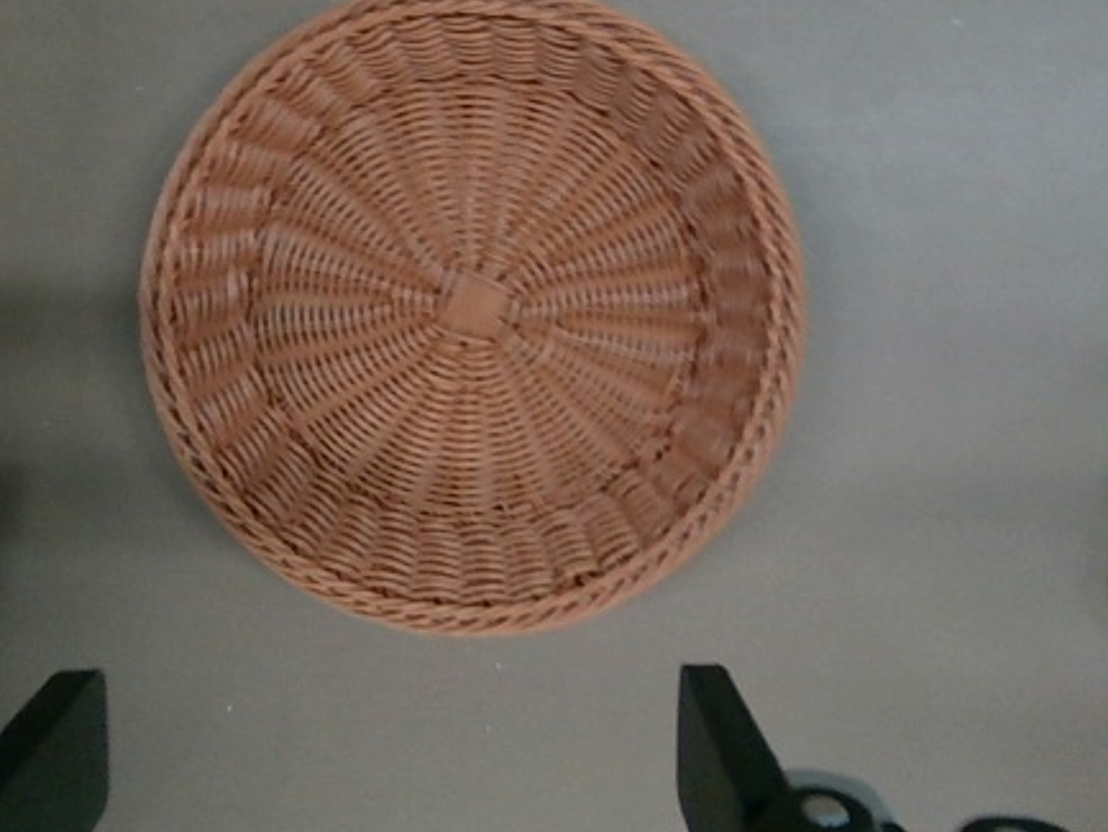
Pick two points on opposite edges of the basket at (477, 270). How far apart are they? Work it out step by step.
Real size ≈ 29.2 cm
Edges: (142, 307), (802, 307)
Size in the image = 802 − 142 = 660 px
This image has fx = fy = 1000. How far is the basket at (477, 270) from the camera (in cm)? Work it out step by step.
Distance = focal length × real size ÷ size in the image = 1000 × 29.2 ÷ 660 = 44.2 cm
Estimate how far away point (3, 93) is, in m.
0.473
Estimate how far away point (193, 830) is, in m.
0.509
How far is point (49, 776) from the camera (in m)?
0.125
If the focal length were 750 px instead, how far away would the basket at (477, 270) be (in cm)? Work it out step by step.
Distance = focal length × real size ÷ size in the image = 750 × 29.2 ÷ 660 = 33.2 cm
